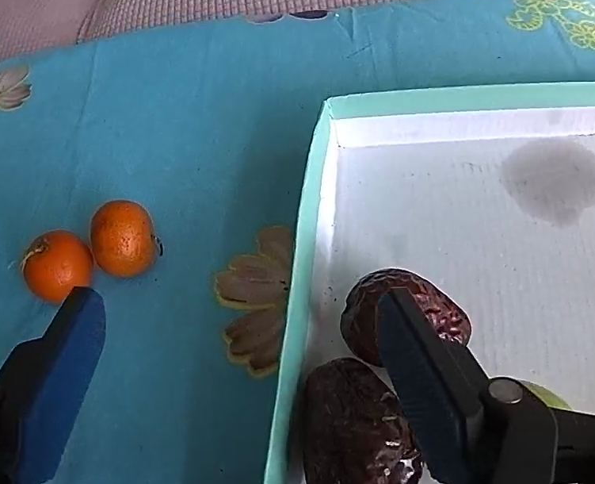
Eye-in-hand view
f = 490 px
Q: Find the distance between the point at x=75, y=278 and the camera.
A: Roughly 8.2 inches.
Q: What is the distance between the camera and the point at x=192, y=82?
A: Maybe 11.3 inches.
Q: Please determine how far apart the point at x=550, y=78 and the point at x=192, y=82 are.
A: roughly 8.6 inches
Q: the point at x=367, y=415 further than 3 inches from cam
Answer yes or no.
A: Yes
